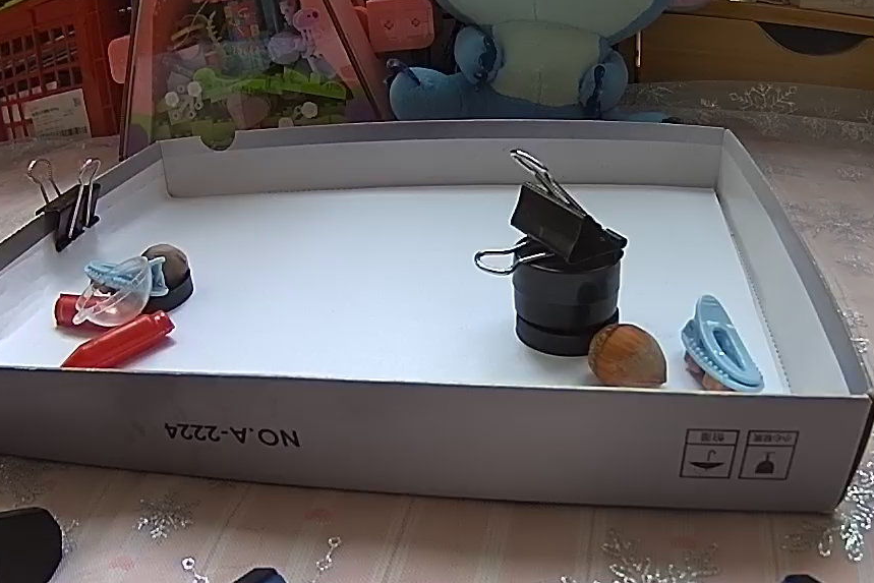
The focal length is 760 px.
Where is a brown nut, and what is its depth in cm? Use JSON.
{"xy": [624, 356], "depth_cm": 21.3}
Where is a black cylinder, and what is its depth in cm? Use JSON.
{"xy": [561, 305], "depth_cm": 22.7}
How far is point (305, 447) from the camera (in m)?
0.176
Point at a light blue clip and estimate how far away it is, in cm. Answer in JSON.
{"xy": [713, 343], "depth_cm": 22.0}
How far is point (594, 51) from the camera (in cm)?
38.6
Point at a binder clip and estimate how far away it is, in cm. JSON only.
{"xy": [69, 214], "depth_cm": 28.9}
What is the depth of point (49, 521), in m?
0.157
